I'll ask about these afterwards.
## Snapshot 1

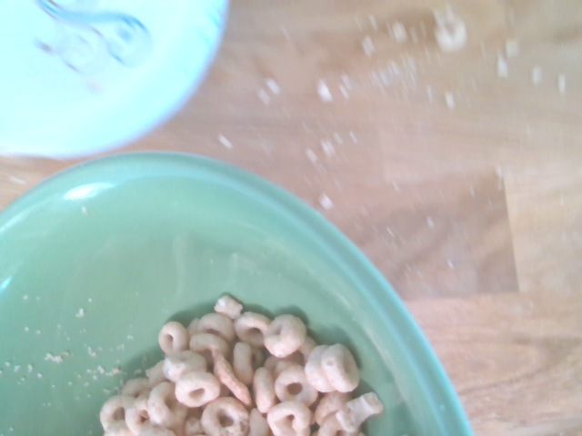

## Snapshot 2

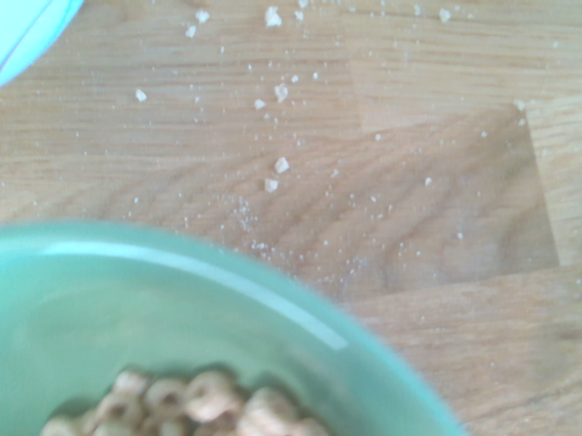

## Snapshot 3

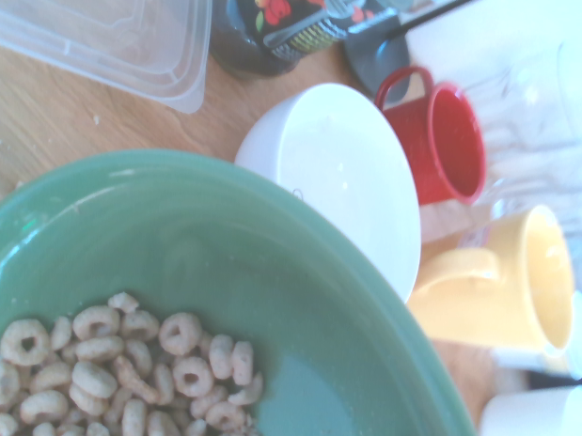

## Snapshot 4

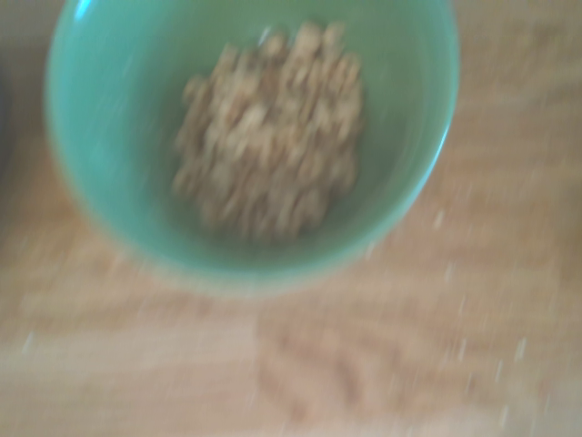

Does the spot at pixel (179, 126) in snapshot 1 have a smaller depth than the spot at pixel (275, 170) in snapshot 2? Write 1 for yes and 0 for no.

0

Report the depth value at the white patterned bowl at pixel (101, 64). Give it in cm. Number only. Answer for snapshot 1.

23.1

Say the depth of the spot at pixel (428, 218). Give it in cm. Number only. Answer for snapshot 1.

22.5

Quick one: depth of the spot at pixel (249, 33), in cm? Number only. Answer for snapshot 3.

32.7

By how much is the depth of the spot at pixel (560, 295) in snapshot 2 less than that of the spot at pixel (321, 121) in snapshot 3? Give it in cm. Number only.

19.1

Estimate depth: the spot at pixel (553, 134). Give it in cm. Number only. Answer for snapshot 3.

55.5

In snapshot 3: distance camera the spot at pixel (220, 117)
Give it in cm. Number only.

33.4

